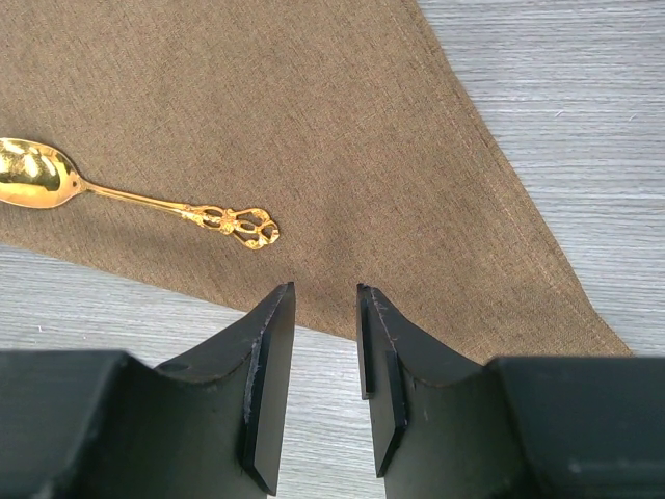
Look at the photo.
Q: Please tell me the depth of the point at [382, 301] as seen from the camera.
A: 12.6 centimeters
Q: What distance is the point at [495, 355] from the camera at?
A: 24.3 centimeters
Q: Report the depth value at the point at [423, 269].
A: 24.6 centimeters
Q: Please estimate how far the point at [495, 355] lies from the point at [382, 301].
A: 15.0 centimeters
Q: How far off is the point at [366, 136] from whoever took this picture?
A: 24.4 centimeters
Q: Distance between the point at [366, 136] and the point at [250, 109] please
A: 7.4 centimeters
